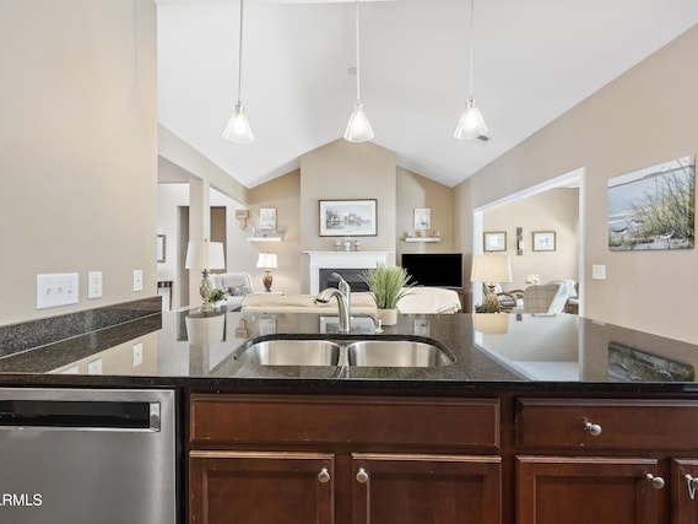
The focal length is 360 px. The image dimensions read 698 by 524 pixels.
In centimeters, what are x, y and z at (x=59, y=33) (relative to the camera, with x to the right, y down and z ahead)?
(-104, -82, 127)

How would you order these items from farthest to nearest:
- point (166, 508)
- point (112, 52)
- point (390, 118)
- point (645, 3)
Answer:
point (390, 118)
point (645, 3)
point (112, 52)
point (166, 508)

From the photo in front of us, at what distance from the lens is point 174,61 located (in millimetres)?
3057

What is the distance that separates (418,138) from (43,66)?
521cm

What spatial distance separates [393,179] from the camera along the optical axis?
276 inches

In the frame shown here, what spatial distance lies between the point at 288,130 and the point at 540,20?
3.68m

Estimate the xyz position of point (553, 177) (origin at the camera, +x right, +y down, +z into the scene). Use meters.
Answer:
(2.14, -0.88, 3.85)

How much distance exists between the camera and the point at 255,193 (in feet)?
25.4

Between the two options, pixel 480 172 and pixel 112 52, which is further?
pixel 480 172

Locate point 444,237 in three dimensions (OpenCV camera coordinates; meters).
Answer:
(1.99, -0.51, 7.61)

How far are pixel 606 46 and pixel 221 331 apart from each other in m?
3.26

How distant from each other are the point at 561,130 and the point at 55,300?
4.24 meters

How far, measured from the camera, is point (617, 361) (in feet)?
3.71

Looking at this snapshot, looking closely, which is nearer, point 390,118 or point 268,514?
point 268,514

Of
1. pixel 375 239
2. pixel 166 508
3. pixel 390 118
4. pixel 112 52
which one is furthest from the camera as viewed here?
pixel 375 239

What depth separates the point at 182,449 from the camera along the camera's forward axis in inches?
37.1

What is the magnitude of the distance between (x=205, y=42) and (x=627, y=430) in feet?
11.6

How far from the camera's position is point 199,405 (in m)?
0.94

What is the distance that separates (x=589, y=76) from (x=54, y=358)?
3908mm

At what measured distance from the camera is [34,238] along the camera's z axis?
1.18 m

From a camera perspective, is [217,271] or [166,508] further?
[217,271]

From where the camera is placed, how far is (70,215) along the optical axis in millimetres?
1334

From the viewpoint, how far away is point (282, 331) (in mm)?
1554
